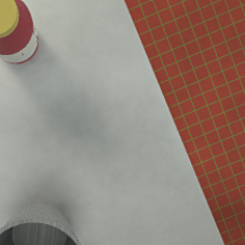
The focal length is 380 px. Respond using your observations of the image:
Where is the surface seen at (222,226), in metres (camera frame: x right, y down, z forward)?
(0.103, 0.110, 0.412)

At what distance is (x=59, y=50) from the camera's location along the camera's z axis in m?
0.371

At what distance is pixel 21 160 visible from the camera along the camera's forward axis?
1.219 feet

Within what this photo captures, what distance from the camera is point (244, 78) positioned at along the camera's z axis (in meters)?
0.405

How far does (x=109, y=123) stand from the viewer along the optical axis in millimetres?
384

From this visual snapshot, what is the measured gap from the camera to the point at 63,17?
0.370 metres

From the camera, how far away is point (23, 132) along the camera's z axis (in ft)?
1.214

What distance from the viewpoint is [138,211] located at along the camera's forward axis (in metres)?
0.395

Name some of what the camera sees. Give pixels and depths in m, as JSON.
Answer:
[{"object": "bottle", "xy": [2, 25], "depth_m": 0.237}]

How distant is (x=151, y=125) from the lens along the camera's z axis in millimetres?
391
